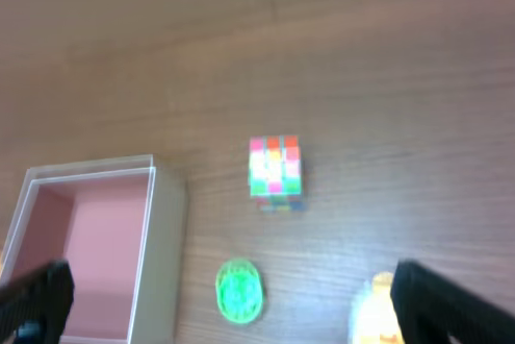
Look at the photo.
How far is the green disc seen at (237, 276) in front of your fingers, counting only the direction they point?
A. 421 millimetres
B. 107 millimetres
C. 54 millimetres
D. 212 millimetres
D
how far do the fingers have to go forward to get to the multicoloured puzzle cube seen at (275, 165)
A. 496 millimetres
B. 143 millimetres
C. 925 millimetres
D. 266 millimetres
D
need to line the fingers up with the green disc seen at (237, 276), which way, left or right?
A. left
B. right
B
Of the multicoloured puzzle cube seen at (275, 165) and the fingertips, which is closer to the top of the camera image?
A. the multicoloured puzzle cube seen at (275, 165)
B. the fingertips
A
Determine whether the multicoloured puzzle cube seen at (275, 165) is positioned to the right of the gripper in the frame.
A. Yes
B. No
A
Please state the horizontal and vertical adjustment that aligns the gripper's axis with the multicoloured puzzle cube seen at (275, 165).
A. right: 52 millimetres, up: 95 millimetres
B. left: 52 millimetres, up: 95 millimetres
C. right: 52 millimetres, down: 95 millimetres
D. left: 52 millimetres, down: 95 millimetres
C
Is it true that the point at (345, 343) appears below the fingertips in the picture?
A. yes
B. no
A
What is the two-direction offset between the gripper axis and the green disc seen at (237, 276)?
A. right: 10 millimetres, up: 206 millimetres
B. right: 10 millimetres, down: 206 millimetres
B
